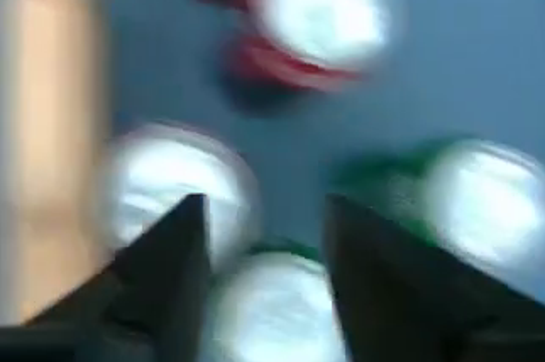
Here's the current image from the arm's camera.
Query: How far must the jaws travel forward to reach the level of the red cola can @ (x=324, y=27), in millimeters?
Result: The approach-axis offset between the TCP and the red cola can @ (x=324, y=27) is 133 millimeters.
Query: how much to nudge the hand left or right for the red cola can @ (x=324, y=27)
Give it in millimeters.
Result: The lateral shift required before the jaws line up with the red cola can @ (x=324, y=27) is 35 millimeters to the right.
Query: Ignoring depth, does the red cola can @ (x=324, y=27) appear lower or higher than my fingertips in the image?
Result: In the image, the red cola can @ (x=324, y=27) appears higher than the fingertips.
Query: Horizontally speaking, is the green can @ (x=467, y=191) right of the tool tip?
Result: yes
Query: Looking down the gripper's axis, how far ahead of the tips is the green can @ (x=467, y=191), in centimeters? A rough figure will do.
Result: The forward distance from the fingertips along the tool axis to the green can @ (x=467, y=191) is 11 centimeters.
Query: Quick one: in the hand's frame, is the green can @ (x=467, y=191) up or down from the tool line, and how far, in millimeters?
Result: The up/down move of the end effector in its own frame that lines it up with the green can @ (x=467, y=191) is 48 millimeters down.
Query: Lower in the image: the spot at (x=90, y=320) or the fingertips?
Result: In the image, the spot at (x=90, y=320) appears lower than the fingertips.
